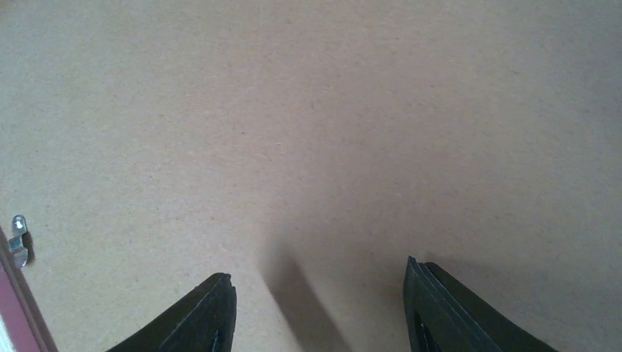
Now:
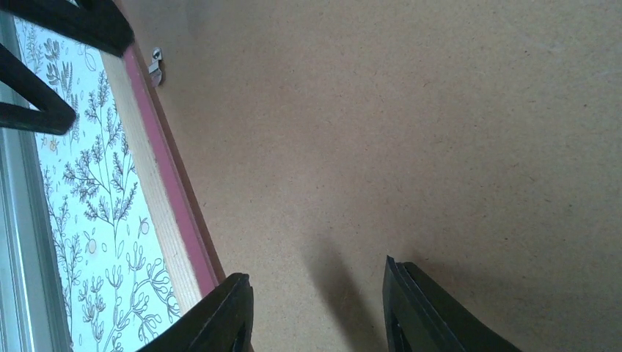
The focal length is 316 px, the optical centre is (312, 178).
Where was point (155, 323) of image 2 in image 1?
out of view
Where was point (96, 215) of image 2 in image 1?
out of view
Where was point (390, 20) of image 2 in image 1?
[245, 165]
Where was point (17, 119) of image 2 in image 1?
out of view
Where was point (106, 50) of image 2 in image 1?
out of view
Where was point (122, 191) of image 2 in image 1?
out of view
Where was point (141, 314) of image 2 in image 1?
out of view
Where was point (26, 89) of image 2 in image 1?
out of view
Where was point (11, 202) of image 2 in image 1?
out of view
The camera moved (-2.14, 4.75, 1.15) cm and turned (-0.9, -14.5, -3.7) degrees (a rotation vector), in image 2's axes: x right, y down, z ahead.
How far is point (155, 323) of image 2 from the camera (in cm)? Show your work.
Match in image 1: out of view, so can't triangulate
Estimated depth ~ 16.4 cm
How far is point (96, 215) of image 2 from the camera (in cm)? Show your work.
Match in image 1: out of view, so can't triangulate
Estimated depth ~ 19.9 cm
